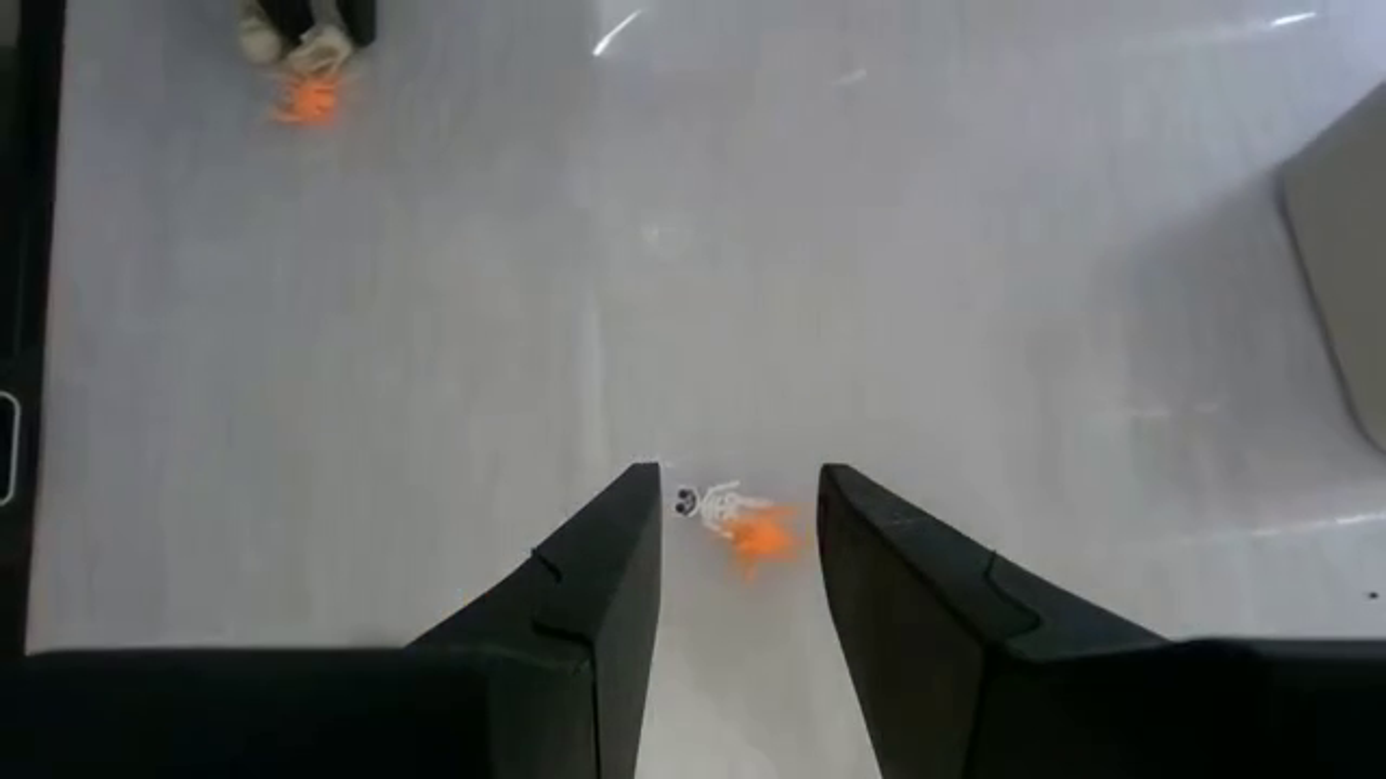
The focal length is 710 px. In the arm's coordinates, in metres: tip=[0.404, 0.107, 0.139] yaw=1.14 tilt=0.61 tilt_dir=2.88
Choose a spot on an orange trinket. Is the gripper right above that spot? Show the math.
Orange trinket: pixel (739, 526)
Where the gripper would land: (764, 533)
Error right in the image ≈ -0.008 m
Error up in the image ≈ 0.002 m
Image right, in the arm's axes = (cos(yaw), sin(yaw)) = (cos(1.14), sin(1.14)) = (0.418, 0.909)
Image up, in the arm's axes = (-sin(yaw), cos(yaw)) = (-0.909, 0.418)
Move = error right · image right + error up · image up = -0.008 · (0.418, 0.909) + 0.002 · (-0.909, 0.418) = (-0.005, -0.006) m
New position = tip + move = (0.404, 0.107) + (-0.005, -0.006) = (0.399, 0.101) m
Distance to move = √((-0.005)² + (-0.006)²) = 0.008 m
Lined up (within 0.02 m)? 0.008 < 0.02, so yes
